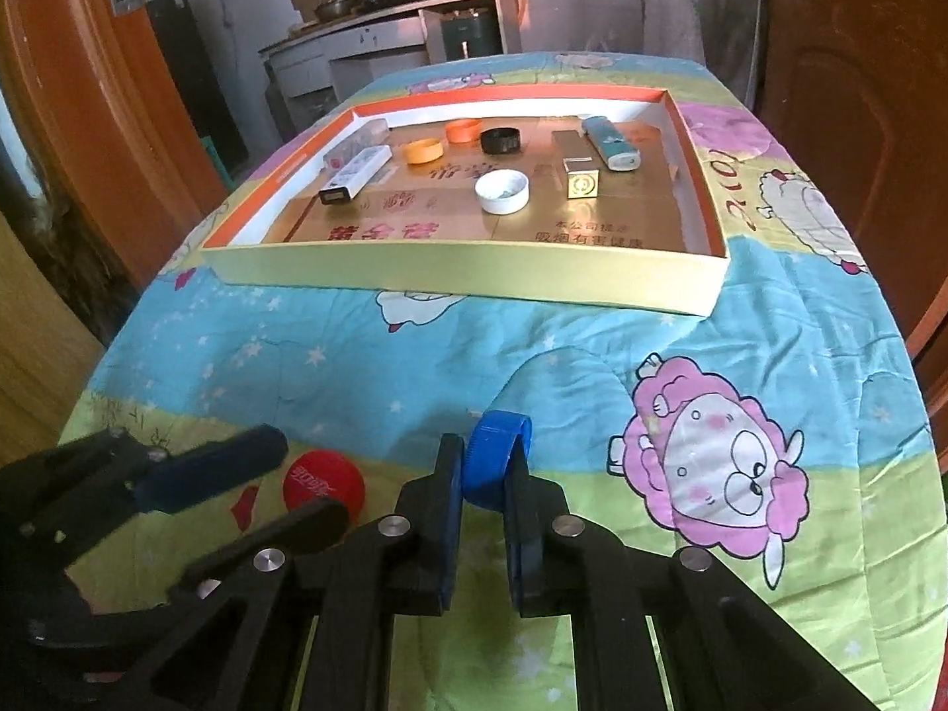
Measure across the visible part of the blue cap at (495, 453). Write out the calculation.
Physical span ≈ 2.8 cm
Endpoints: (482, 507), (507, 411)
Span in pixels = √((507 − 482)² + (507 − 411)²) = 99 px
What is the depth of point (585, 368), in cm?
15.5
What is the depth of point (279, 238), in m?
0.26
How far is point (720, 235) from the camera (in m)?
0.15
